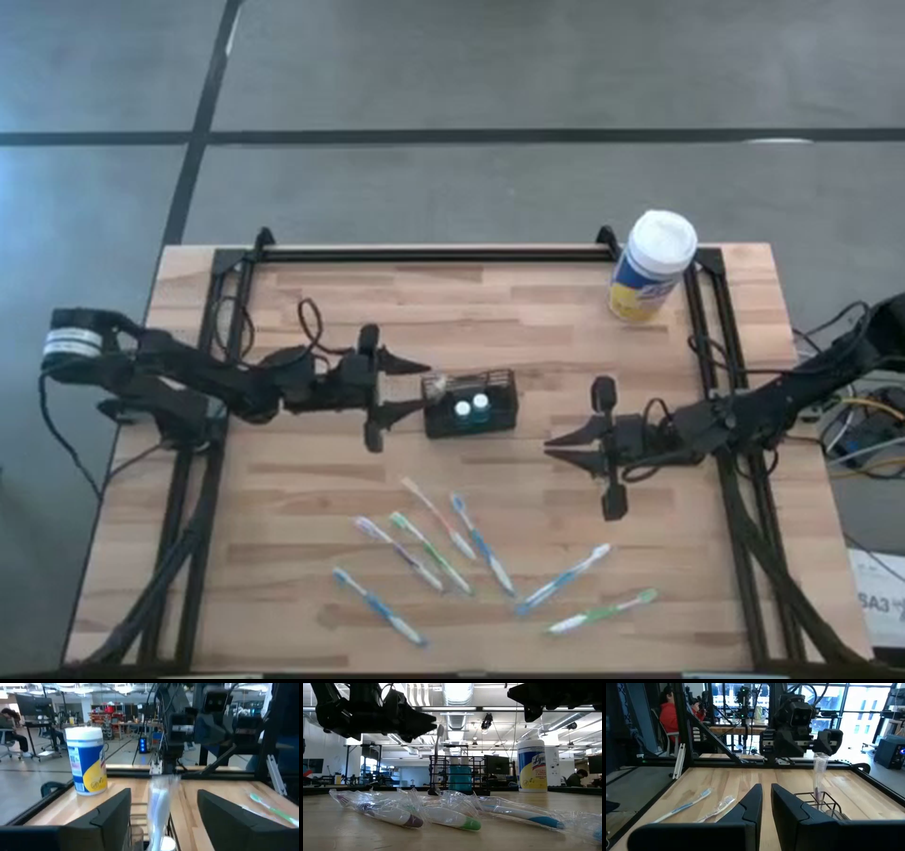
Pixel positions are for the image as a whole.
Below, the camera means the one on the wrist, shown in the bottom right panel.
Question: Which of the spot at [872, 774] or the spot at [901, 731] is the shorter distance from the camera?
A) the spot at [901, 731]
B) the spot at [872, 774]
Answer: B)

Question: Which of the spot at [719, 734] or the spot at [861, 695] is the shorter distance from the camera?
A) the spot at [719, 734]
B) the spot at [861, 695]
Answer: A)

Question: Which of the spot at [718, 776] or the spot at [696, 743] is the shorter distance from the camera?
A) the spot at [718, 776]
B) the spot at [696, 743]
Answer: A)

Question: Given 88 cm, is the spot at [873, 787] nearer the camera than that?
A) No
B) Yes
Answer: B)

